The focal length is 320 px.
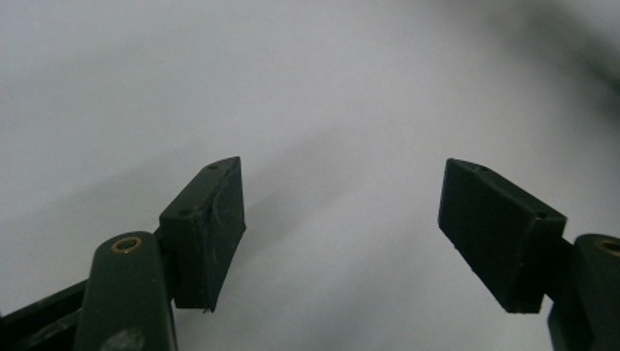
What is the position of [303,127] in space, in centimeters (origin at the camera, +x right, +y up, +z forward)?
(-0.3, 2.4, 15.7)

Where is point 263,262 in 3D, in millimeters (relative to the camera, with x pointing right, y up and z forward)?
(-19, -36, 130)

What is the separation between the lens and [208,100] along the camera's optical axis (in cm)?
14.6

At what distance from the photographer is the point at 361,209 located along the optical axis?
0.500 feet

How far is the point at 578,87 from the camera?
24.7cm

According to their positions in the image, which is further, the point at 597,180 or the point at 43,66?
the point at 597,180

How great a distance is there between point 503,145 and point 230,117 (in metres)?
0.167

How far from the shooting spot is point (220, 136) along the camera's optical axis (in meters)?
0.142

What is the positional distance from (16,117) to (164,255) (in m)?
0.102

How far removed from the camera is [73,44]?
5.31 inches

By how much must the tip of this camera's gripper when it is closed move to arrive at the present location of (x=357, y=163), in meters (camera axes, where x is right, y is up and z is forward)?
(0.014, 0.008, 0.049)

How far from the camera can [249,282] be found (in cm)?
12.6

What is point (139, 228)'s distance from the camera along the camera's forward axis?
0.120 meters

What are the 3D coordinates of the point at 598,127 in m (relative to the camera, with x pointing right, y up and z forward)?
(0.217, 0.036, 0.237)

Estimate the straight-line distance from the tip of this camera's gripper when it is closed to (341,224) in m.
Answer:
0.041

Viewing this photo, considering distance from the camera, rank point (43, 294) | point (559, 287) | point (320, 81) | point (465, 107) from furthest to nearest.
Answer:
point (465, 107)
point (320, 81)
point (43, 294)
point (559, 287)

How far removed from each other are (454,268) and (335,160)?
8.0cm

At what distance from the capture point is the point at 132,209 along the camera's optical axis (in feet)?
0.398

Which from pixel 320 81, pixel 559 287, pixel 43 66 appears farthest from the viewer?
pixel 320 81

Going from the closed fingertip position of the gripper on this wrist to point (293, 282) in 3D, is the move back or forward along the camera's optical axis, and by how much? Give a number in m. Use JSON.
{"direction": "forward", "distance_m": 0.020}

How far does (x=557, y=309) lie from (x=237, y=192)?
0.274 feet

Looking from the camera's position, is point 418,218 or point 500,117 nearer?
point 418,218

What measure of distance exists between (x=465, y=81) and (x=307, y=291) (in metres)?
0.169

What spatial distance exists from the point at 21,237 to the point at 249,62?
0.116 m

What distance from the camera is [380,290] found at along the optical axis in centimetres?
14.2

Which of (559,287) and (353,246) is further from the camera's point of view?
(353,246)

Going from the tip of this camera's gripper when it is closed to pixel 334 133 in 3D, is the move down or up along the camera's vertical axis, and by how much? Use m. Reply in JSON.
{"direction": "up", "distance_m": 0.023}
